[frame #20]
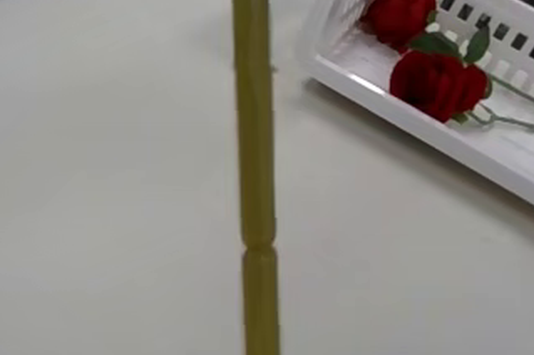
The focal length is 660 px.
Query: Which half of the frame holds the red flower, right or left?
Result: Right
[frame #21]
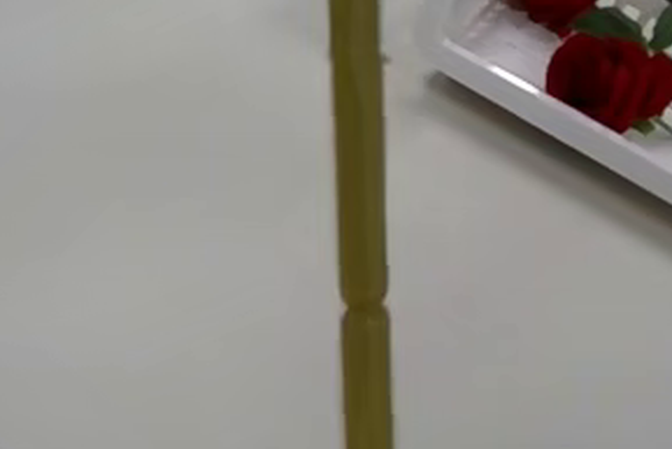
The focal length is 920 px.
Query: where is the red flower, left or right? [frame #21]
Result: Right
